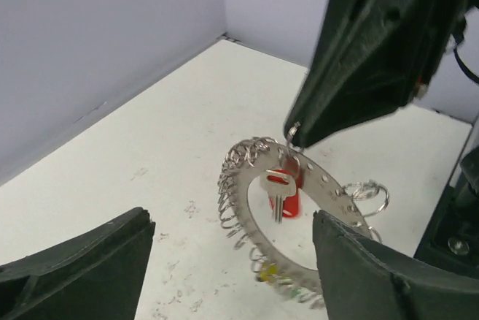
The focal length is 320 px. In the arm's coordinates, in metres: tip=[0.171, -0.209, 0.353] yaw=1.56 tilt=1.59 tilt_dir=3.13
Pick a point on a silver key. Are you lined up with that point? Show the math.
Silver key: pixel (280, 191)
Where the gripper would land if it went straight down: below the image
Error right in the image ≈ 0.029 m
Error up in the image ≈ 0.041 m
Image right, in the arm's axes = (cos(yaw), sin(yaw)) = (cos(1.56), sin(1.56)) = (0.011, 1.000)
Image up, in the arm's axes = (-sin(yaw), cos(yaw)) = (-1.000, 0.011)
Move = error right · image right + error up · image up = 0.029 · (0.011, 1.000) + 0.041 · (-1.000, 0.011) = (-0.041, 0.029) m
Goal = tip + move = (0.171, -0.209) + (-0.041, 0.029) = (0.130, -0.180) m
Distance to move = √((-0.041)² + 0.029²) = 0.050 m
Lined up (within 0.02 m)? 0.050 ≥ 0.02, so no
